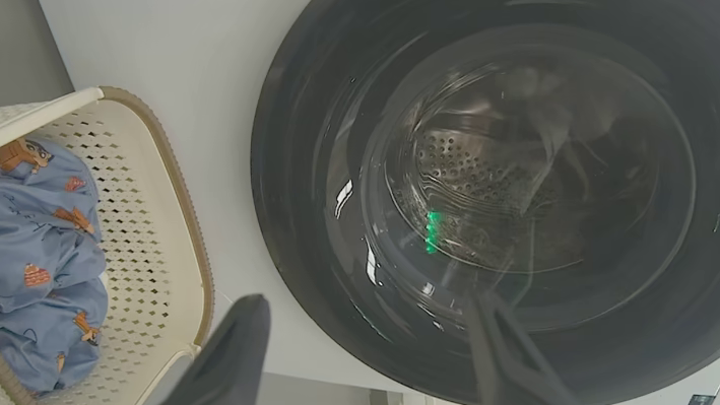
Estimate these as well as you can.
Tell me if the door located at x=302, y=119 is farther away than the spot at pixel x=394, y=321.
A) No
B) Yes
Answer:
A)
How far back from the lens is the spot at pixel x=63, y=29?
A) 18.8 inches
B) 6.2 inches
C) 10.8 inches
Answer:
A)
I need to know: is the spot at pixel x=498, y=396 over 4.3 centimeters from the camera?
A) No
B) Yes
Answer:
B)
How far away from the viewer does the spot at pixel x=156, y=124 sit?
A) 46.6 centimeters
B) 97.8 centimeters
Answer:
A)
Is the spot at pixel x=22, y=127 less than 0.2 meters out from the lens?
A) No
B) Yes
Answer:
A)
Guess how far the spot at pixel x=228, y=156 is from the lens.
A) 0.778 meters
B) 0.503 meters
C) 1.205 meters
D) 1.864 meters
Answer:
B)
